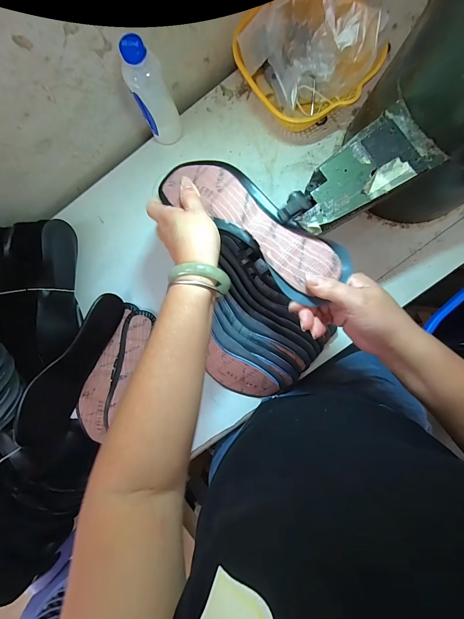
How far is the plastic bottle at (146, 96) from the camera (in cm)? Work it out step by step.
Edges: (124, 35), (177, 141)
Actual size: about 18.4 cm
Size in pixels = sqrt((177 - 124)^2 + (141 - 35)^2) = 119 px
Focal length: about 290 px
Distance from the camera = focal length * actual size / size in pixels = 290 * 18.4 / 119 = 44.8 cm
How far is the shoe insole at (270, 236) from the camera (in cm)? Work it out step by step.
Edges: (187, 162), (344, 282)
Actual size: about 23.6 cm
Size in pixels = sqrt((344 - 187)^2 + (282 - 162)^2) = 198 px
Distance from the camera = focal length * actual size / size in pixels = 290 * 23.6 / 198 = 34.6 cm
